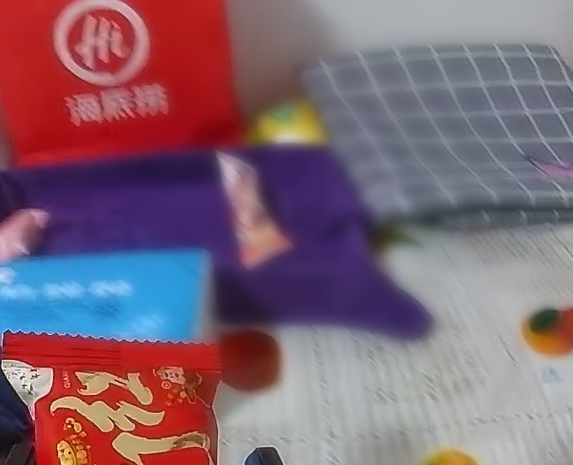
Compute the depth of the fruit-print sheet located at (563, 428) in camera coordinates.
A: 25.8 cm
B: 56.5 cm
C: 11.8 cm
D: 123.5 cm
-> A
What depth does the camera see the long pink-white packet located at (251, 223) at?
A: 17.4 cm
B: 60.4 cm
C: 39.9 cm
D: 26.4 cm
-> C
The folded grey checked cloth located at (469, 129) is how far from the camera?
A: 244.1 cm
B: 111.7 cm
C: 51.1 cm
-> C
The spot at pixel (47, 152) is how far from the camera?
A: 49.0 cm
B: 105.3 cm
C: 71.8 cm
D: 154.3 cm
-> A
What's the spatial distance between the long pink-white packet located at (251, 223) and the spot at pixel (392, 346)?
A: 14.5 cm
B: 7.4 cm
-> A
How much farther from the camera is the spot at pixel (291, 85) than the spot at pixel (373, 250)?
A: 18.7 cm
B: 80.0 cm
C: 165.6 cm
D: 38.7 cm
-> A
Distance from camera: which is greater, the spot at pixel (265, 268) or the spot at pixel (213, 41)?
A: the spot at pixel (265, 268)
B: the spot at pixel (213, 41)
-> B
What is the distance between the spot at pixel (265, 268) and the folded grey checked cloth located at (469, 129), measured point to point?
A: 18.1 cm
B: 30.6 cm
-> B
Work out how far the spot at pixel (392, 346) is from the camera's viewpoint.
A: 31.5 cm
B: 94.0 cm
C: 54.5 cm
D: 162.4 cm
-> A
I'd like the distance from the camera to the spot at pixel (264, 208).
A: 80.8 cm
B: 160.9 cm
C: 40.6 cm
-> C
